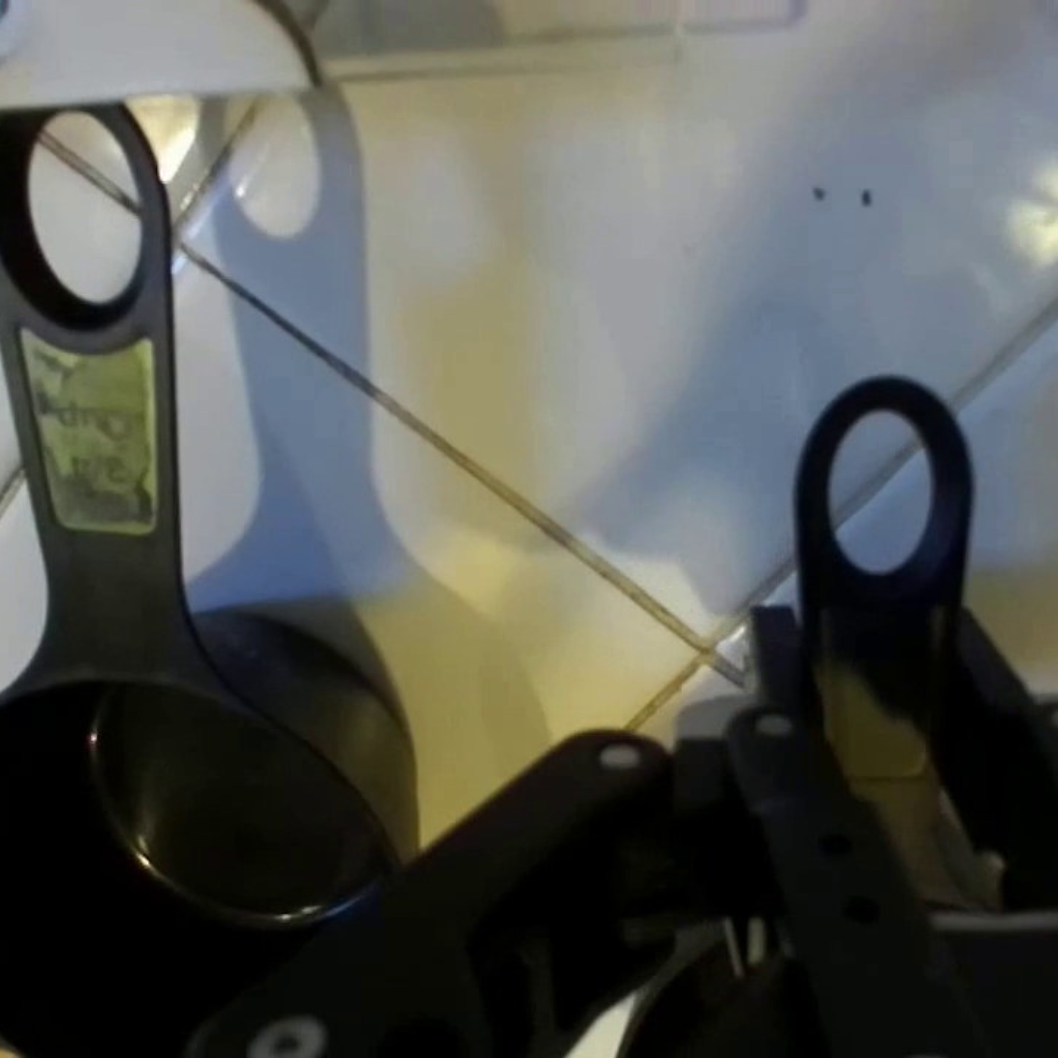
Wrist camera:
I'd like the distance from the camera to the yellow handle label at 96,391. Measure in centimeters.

13 centimeters

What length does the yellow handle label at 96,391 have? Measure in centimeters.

2 centimeters

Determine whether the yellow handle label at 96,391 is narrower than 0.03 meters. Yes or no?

yes

